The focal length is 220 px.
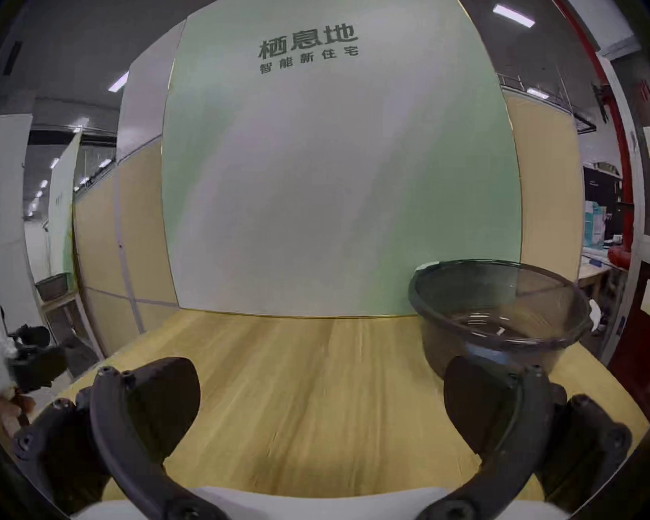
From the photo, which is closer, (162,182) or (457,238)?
(457,238)

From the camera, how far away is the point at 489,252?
476mm

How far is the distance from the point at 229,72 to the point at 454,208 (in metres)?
0.789

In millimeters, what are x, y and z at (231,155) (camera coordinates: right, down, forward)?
(-271, -300, 545)

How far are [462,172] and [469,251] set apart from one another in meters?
0.204

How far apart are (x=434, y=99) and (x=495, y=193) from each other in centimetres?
29.2

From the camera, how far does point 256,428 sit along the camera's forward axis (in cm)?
25.9

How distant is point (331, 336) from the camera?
510 mm

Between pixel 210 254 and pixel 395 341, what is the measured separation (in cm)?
58.0

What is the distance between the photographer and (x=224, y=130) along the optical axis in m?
0.531

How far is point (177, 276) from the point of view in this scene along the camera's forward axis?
670mm

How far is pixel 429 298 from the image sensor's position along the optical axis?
433 mm

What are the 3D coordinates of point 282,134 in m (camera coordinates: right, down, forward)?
(-0.112, -0.333, 0.510)

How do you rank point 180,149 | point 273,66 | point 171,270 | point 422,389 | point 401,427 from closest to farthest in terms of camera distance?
point 401,427, point 422,389, point 273,66, point 180,149, point 171,270

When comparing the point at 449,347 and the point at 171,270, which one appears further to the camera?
the point at 171,270

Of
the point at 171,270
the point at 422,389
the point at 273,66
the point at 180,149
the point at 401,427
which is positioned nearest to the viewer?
the point at 401,427

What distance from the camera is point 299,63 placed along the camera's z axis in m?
0.452

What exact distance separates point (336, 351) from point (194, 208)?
1.925 feet

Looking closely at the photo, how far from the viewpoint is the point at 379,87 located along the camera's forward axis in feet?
1.437

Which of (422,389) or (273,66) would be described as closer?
(422,389)

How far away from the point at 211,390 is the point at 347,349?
0.296 meters

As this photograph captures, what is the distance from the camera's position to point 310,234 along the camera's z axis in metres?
0.555

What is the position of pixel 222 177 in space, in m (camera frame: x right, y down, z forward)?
(-0.300, -0.241, 0.563)
